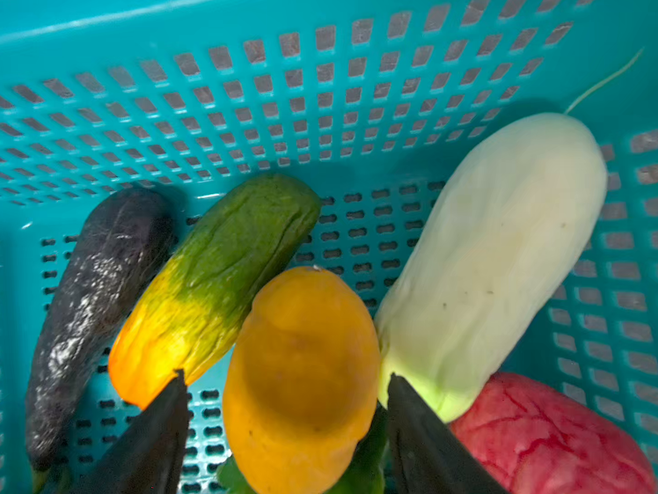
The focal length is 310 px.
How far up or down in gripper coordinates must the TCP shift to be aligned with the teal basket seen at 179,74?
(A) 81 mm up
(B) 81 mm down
A
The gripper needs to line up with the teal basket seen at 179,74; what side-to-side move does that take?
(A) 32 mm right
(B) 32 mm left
B
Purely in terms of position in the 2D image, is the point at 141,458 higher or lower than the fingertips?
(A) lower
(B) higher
A
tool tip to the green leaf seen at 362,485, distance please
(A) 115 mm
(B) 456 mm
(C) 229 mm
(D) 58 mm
D
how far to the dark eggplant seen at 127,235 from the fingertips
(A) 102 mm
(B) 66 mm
A
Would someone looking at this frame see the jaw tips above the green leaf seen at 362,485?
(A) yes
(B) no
A
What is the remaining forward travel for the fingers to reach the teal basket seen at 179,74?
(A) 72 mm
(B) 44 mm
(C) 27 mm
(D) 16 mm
B
